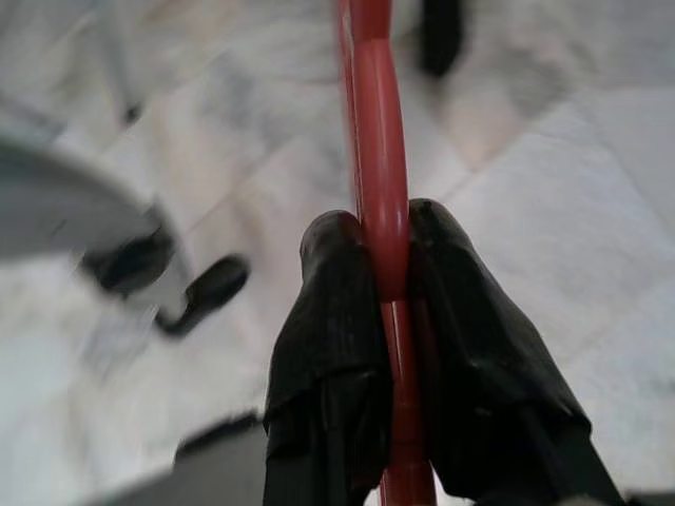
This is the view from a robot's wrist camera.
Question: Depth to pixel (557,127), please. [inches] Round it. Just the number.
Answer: 30

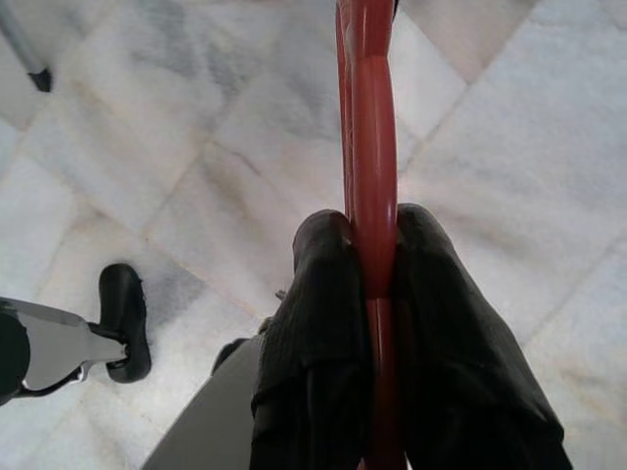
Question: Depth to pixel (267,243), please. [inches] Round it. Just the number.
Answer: 25

